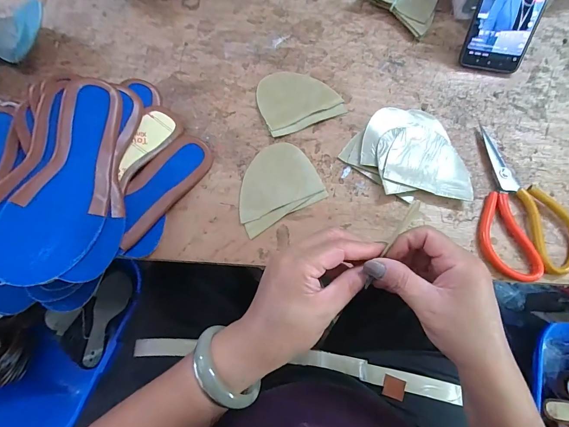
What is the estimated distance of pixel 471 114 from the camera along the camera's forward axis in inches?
15.74

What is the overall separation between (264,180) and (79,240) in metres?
0.191

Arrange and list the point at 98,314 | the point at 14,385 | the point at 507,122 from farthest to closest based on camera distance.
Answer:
1. the point at 14,385
2. the point at 98,314
3. the point at 507,122

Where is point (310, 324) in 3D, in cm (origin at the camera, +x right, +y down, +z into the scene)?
(2.1, 8.5, 24.4)

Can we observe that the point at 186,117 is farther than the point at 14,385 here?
No

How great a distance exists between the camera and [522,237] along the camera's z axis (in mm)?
333

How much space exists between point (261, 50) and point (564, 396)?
1.060m

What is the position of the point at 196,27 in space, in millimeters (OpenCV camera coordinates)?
(-129, -277, 491)

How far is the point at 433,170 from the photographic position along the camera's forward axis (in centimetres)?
36.3

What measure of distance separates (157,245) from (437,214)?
0.327 m

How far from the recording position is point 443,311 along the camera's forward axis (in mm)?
226

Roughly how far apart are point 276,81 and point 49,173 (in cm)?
28.0

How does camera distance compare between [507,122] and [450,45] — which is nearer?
[507,122]

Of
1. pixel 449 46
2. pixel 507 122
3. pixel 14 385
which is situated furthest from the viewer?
pixel 14 385

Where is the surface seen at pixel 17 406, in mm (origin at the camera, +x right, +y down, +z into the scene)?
(-738, 540, 969)

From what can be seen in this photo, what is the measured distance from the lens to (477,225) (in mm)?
351

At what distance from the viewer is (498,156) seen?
369mm

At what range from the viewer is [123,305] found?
89.7cm

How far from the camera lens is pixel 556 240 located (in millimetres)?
337

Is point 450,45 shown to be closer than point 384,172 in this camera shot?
No

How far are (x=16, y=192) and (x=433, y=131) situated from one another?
44.3 cm

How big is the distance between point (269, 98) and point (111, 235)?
251mm

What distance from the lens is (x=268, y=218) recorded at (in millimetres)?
375
